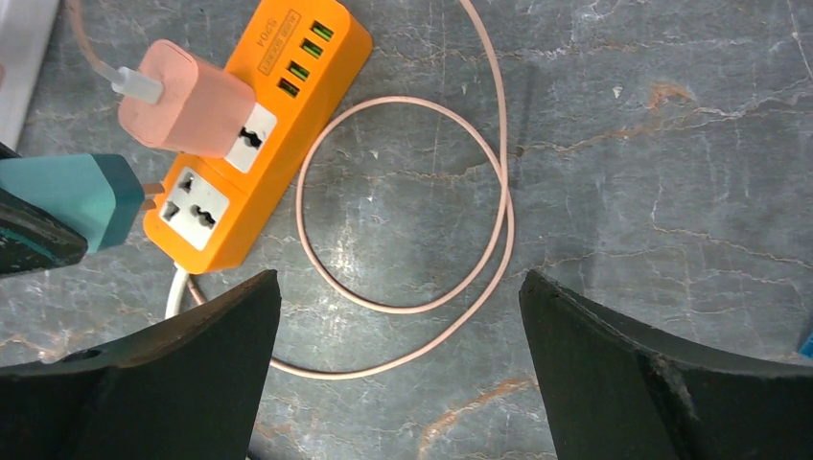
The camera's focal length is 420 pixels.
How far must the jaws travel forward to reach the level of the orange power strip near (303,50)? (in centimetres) Close to 11 centimetres.
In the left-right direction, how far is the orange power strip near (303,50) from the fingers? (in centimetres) Just about 5 centimetres to the left.
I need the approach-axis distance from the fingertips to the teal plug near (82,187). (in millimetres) Around 31 millimetres forward.
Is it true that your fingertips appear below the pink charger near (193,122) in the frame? Yes.
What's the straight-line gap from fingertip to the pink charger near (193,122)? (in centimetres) The fingertips are 11 centimetres from the pink charger near (193,122).
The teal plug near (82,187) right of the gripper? no
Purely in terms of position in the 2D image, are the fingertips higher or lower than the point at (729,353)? The fingertips are higher in the 2D image.
